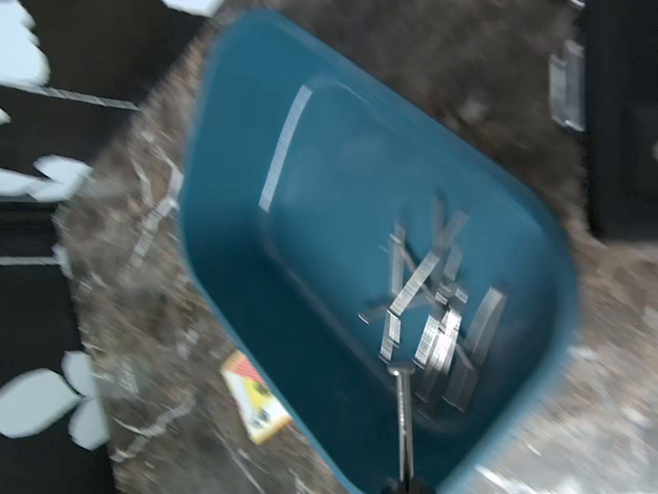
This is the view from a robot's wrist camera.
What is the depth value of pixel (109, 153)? about 0.523 m
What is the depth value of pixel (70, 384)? about 0.659 m
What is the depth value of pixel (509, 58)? about 0.188 m
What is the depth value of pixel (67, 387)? about 0.656 m
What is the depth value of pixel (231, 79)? about 0.251 m
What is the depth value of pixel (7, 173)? about 0.595 m
